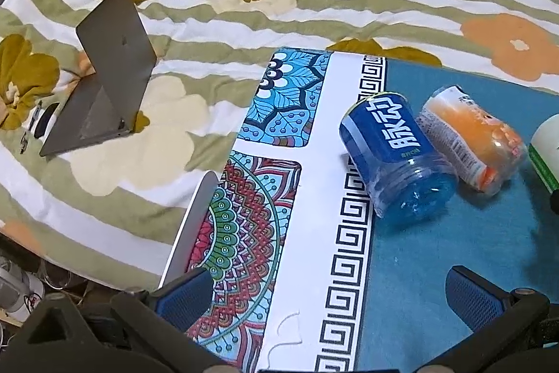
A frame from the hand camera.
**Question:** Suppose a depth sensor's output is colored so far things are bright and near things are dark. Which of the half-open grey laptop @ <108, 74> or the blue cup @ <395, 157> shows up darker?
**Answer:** The blue cup.

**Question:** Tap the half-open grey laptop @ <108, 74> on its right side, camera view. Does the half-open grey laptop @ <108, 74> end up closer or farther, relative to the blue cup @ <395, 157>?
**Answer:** Farther.

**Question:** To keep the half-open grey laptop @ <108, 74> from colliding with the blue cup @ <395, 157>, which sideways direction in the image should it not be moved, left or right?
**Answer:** Right.

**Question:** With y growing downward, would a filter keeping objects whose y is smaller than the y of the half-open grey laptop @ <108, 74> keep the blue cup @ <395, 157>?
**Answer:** No.

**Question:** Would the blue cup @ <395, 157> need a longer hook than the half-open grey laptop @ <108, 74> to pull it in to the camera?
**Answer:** No.

